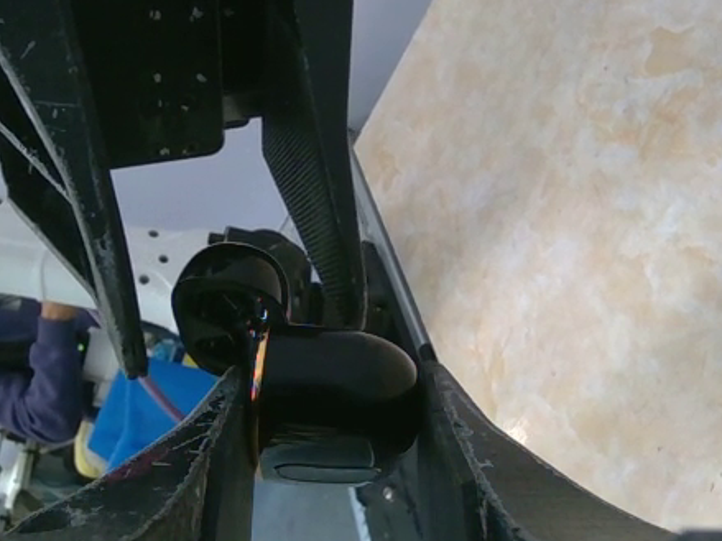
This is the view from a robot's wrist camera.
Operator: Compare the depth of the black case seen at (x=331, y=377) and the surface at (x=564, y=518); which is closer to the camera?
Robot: the surface at (x=564, y=518)
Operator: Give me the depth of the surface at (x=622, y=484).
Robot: 33.5cm
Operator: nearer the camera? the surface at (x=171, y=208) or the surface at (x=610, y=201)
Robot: the surface at (x=610, y=201)
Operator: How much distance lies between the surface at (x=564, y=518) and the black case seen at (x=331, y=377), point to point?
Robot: 5.3cm
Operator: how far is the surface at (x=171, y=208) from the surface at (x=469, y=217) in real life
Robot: 42.6cm
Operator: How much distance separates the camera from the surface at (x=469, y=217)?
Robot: 51.7cm
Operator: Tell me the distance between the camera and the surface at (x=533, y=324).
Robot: 42.3cm
